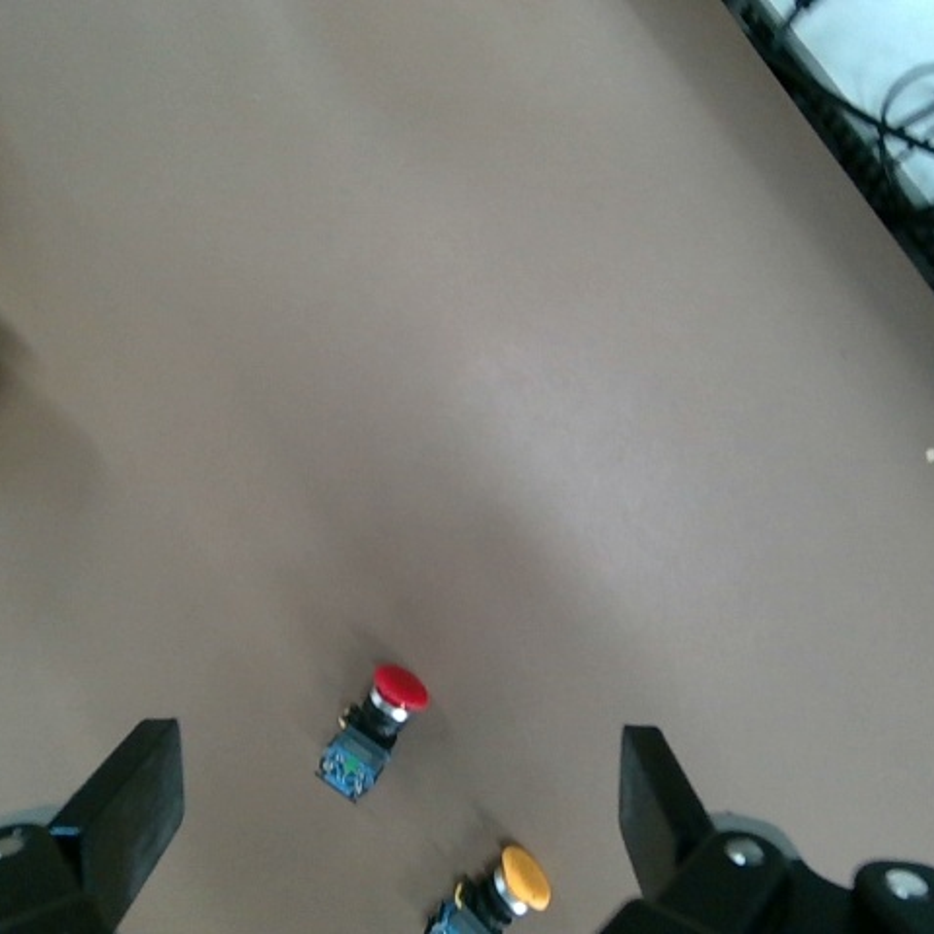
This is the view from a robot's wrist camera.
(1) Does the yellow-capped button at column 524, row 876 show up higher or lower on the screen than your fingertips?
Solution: The yellow-capped button at column 524, row 876 is lower in the picture.
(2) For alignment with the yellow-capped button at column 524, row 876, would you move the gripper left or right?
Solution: Right, I think.
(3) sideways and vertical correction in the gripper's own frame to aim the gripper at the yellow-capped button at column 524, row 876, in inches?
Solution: You'd move 2.1 inches right and 8.6 inches down.
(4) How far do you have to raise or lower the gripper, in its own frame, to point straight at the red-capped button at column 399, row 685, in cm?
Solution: Shift 10.9 centimetres down.
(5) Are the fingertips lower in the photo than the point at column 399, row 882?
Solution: No.
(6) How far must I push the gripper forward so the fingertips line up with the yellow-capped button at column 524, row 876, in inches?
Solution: Approx. 10.5 inches.
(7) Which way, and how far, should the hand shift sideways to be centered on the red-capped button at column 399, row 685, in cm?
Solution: 2.3 centimetres left.
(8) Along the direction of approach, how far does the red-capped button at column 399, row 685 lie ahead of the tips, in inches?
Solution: 11.5 inches along the approach axis.
